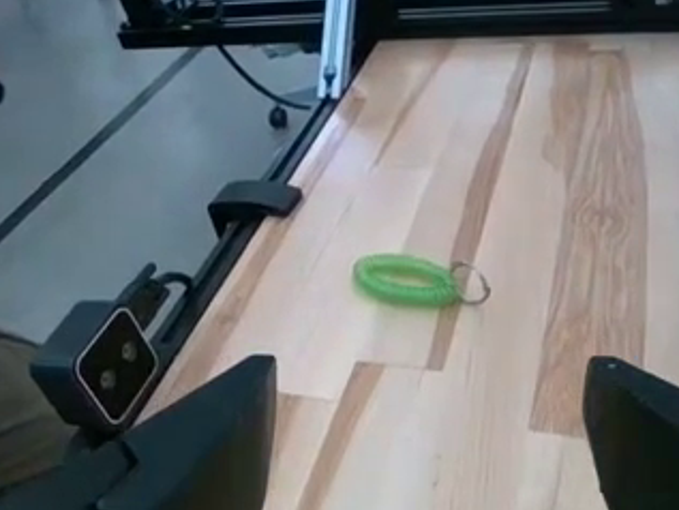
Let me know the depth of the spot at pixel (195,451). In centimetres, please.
7 cm
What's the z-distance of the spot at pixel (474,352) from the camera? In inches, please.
13 in
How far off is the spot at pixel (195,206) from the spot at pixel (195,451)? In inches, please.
80 in
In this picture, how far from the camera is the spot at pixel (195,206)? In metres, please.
2.05 m
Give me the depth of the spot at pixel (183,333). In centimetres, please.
38 cm
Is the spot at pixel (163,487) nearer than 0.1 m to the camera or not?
yes
